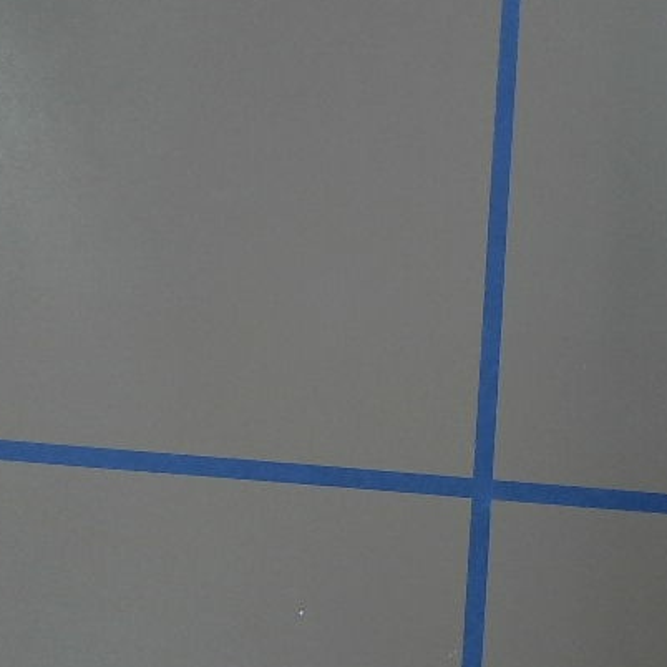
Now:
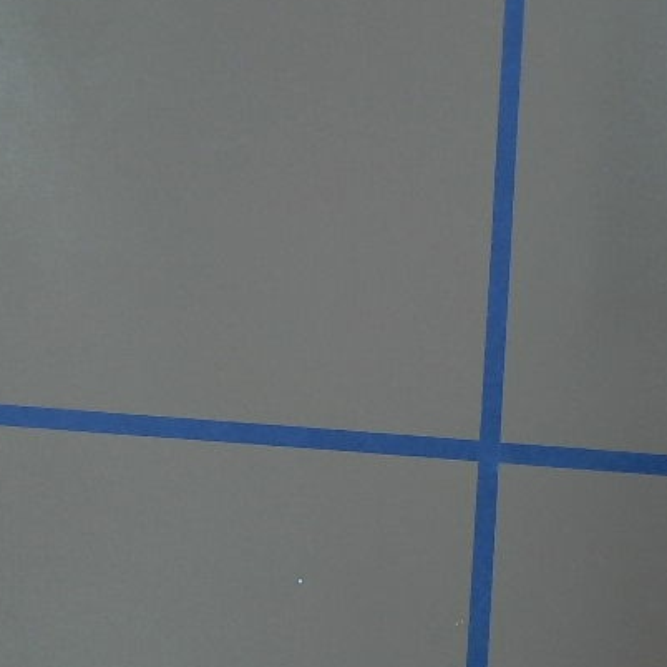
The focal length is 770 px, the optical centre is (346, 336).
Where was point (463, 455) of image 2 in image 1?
[458, 492]
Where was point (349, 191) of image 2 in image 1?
[349, 240]
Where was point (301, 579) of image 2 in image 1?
[301, 611]
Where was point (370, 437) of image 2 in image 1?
[369, 474]
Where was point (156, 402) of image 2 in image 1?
[165, 440]
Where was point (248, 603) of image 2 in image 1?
[250, 634]
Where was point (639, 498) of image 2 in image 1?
[626, 534]
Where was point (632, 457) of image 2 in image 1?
[619, 494]
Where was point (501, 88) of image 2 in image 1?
[494, 143]
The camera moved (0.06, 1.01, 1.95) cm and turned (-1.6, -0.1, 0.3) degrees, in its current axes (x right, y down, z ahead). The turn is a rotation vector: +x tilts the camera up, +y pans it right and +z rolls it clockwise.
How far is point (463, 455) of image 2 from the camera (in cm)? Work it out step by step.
Same point in image 1: (458, 492)
Lens distortion: small
Corrected for the turn = (458, 492) rotated by (1.6, 0.1, -0.3) degrees = (460, 469)
Disparity in y = 469 - 455 = 14 px
Pixels from centre = 469 - 336 = 133 px
Depth = (focal length * move down - pixels from centre * move ahead) / disparity = (770 * 1.01 - 133 * 1.95) / 14 = (777.7 - 259.35) / 14 = 518.35 / 14 = 37.0 cm
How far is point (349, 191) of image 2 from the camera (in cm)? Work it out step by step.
Same point in image 1: (349, 240)
Lens distortion: small
Corrected for the turn = (349, 240) rotated by (1.6, 0.1, -0.3) degrees = (350, 218)
Disparity in y = 218 - 191 = 27 px
Pixels from centre = 218 - 336 = -118 px
Depth = (focal length * move down - pixels from centre * move ahead) / disparity = (770 * 1.01 - (-118) * 1.95) / 27 = (777.7 - (-230.1)) / 27 = 1007.8 / 27 = 37.3 cm
